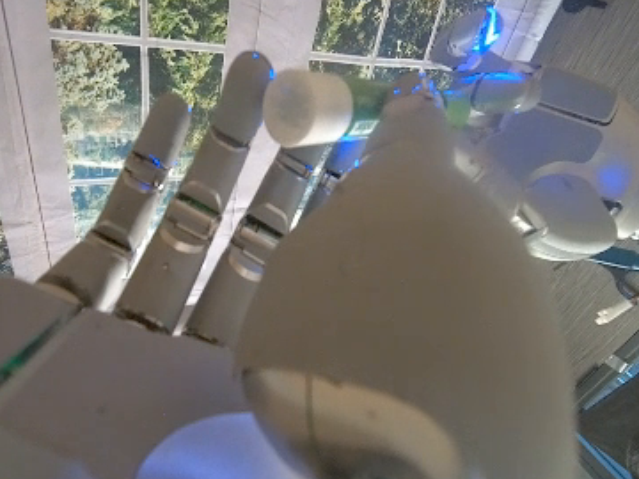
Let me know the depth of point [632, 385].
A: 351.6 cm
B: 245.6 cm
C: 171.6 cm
C

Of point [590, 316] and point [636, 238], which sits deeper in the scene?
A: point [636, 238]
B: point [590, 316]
B

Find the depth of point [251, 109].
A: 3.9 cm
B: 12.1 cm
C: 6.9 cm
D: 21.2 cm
B

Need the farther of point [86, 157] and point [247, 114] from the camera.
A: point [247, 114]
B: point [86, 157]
B

